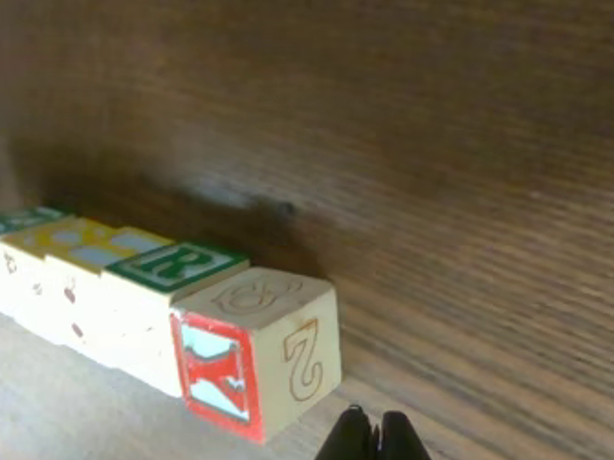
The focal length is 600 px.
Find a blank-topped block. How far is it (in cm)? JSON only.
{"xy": [255, 325], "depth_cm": 13.3}
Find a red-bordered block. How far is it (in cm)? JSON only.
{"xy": [215, 349], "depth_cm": 13.9}
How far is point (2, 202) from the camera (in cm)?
25.6
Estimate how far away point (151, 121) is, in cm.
18.0
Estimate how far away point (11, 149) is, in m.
0.237
